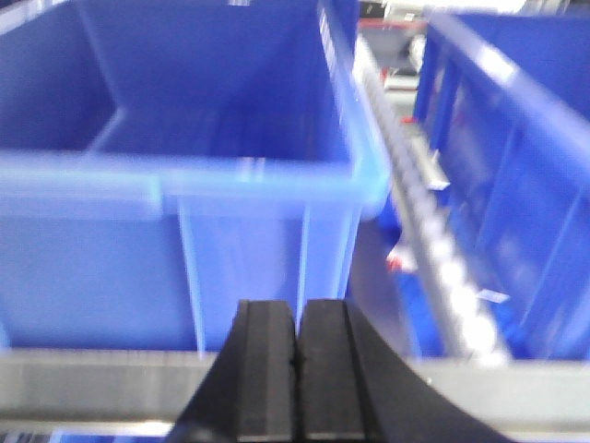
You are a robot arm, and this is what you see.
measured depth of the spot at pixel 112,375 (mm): 316
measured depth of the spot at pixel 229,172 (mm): 235
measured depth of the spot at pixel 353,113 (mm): 303
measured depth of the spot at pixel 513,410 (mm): 325
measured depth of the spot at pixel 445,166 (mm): 570
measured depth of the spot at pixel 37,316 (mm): 301
